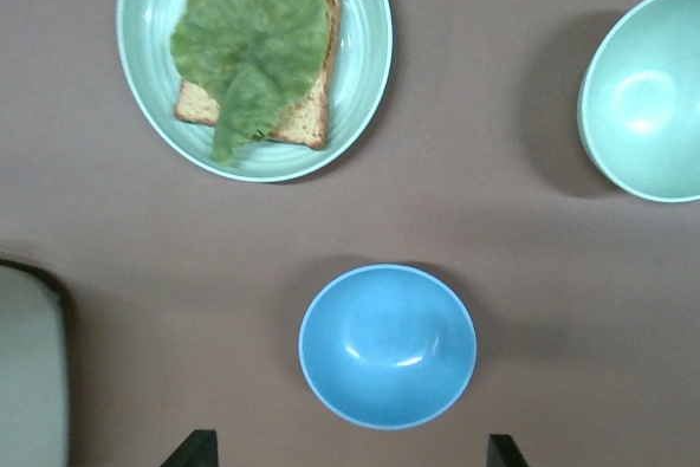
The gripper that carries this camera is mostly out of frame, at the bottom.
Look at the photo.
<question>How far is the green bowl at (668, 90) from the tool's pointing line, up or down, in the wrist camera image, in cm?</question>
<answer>19.1 up</answer>
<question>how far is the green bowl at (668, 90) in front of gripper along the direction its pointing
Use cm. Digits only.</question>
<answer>19.0</answer>
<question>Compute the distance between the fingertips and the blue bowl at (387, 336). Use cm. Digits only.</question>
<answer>23.3</answer>
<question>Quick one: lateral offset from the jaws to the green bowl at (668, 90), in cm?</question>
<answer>22.2 to the right</answer>
